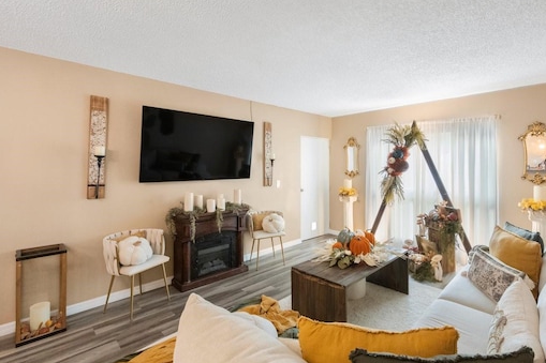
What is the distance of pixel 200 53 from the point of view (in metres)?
2.45

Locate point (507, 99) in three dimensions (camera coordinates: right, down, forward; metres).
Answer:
(3.16, -1.11, 3.14)

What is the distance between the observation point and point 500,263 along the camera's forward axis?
5.86ft

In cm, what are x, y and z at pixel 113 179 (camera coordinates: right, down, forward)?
(-174, -4, 314)

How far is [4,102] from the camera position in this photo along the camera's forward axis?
2.56 m

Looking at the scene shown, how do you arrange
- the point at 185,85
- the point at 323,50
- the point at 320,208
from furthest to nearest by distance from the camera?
the point at 320,208
the point at 185,85
the point at 323,50

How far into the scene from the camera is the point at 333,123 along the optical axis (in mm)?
5418

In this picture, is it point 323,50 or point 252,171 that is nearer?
point 323,50

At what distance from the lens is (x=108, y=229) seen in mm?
3141

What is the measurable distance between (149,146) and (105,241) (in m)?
1.10

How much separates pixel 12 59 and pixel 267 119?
291 cm

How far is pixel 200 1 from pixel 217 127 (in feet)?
6.88

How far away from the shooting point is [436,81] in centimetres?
297

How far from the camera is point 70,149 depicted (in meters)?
2.88

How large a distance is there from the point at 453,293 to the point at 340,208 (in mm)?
3418

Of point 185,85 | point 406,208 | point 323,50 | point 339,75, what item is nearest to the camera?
point 323,50

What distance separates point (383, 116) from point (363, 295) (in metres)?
3.10

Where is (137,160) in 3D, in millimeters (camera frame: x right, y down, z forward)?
(-1561, -272, 3287)

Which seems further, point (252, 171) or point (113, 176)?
point (252, 171)

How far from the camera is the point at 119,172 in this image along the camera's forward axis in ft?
10.4

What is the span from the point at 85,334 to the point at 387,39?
3.63 metres

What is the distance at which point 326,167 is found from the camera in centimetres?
550
